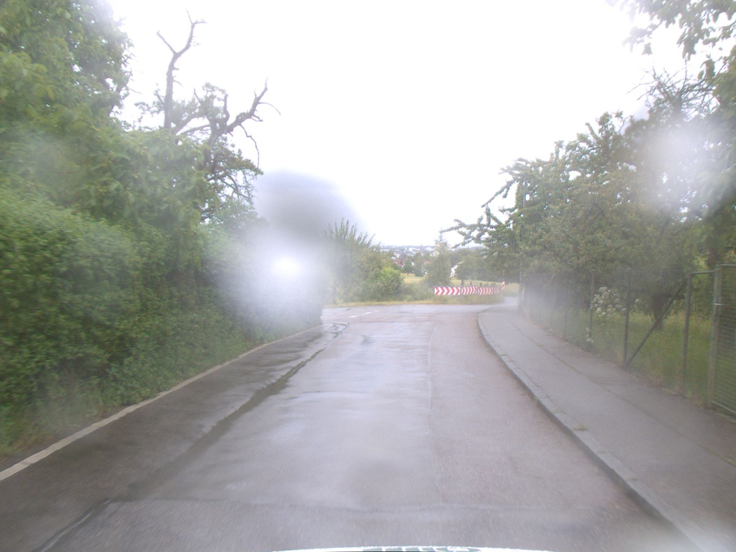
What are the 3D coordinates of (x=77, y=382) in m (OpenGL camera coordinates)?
(-2.87, -1.00, -7.41)

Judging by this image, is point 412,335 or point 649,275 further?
point 412,335

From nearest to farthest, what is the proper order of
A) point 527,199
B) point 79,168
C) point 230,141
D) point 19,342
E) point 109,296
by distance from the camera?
1. point 19,342
2. point 109,296
3. point 79,168
4. point 230,141
5. point 527,199

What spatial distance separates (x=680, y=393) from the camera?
9.16 metres

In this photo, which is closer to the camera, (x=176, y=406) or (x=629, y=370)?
(x=176, y=406)

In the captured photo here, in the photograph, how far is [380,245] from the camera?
233ft

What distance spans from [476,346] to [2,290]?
1205 cm

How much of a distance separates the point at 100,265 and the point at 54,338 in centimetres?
76

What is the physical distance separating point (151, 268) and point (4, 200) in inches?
104

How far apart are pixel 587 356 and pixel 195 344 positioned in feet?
22.9

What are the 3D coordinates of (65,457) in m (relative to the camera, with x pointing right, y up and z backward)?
(-2.82, -1.61, -6.99)

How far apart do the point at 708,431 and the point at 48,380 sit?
6170 mm

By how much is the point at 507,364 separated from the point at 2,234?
8922 millimetres

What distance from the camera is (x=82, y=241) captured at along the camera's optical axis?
6736 mm

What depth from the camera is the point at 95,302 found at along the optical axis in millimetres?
7277

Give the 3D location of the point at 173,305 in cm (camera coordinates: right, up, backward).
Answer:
(-251, -36, -966)

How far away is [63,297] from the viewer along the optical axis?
6.69 m

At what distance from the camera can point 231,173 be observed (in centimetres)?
2038

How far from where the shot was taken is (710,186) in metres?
7.98

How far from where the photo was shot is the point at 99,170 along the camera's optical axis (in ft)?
27.3

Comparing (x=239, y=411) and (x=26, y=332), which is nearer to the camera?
(x=26, y=332)

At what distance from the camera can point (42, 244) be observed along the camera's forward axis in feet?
19.8

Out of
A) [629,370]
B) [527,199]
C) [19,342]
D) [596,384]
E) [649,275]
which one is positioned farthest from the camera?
[527,199]
